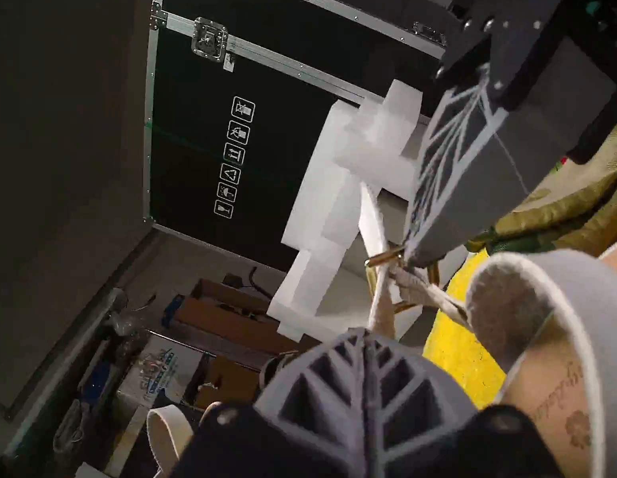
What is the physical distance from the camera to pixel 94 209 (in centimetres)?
327.7

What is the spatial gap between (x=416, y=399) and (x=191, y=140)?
1.374 m

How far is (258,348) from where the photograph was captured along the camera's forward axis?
2.858 meters

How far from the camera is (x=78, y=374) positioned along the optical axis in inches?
83.35

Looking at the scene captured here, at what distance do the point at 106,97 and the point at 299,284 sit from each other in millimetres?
2732

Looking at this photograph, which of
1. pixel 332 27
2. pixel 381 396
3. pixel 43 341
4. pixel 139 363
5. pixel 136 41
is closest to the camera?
pixel 381 396

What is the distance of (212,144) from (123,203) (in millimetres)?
2484

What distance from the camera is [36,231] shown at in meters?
2.915

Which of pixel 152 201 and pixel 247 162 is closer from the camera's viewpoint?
pixel 247 162

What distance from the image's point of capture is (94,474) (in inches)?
65.21

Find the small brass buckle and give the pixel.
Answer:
(380,260)

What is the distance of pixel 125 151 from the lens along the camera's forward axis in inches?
139.02

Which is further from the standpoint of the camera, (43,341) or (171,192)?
(43,341)

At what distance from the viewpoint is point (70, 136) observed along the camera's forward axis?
112.68 inches

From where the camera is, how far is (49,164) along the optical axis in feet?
9.171

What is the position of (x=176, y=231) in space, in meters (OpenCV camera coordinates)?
(-0.557, -0.030, 1.666)

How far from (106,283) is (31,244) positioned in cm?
69.8

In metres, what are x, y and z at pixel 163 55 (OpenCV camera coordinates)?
(-0.445, -0.551, 1.154)
